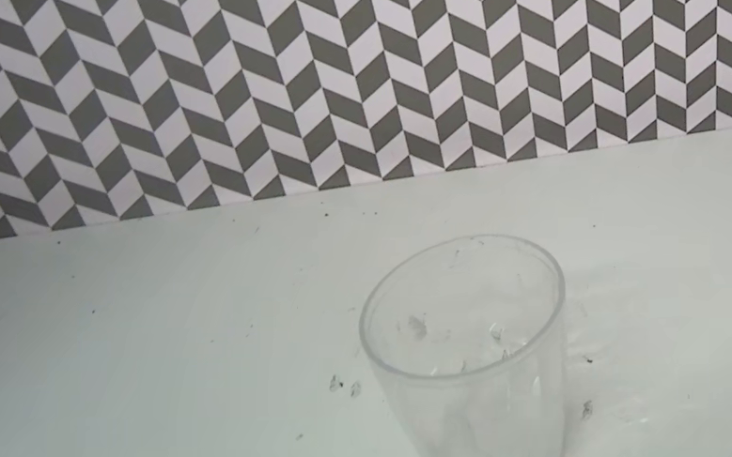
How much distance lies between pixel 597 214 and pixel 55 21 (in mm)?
393

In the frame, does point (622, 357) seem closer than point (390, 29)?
Yes

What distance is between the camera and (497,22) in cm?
44.3

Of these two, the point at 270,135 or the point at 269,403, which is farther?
the point at 270,135

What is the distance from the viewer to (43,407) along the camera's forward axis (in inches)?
15.66

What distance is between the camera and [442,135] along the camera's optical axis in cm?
49.4

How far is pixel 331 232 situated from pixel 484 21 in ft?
0.582

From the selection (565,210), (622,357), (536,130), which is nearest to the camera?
(622,357)

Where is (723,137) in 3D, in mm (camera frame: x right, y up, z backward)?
(278, 65, -440)

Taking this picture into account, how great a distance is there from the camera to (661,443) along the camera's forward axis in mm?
260

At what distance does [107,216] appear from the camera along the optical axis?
0.568 m

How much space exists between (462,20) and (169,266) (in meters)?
0.254

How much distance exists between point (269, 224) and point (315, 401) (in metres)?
0.176

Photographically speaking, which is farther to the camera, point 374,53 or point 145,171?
point 145,171

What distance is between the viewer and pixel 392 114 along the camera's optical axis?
0.492m

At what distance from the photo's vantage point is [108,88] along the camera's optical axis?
1.699 ft

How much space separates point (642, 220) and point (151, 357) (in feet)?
0.978

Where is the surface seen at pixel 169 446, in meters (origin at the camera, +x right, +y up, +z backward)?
(-0.084, -0.093, -0.348)

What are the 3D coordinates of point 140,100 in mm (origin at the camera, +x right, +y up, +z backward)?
(-153, 90, -518)

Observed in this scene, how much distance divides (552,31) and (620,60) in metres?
0.058

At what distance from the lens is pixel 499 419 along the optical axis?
9.09 inches

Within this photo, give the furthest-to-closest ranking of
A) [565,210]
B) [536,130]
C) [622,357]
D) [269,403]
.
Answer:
[536,130] > [565,210] > [269,403] > [622,357]

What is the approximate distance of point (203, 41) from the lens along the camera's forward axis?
48.8 centimetres
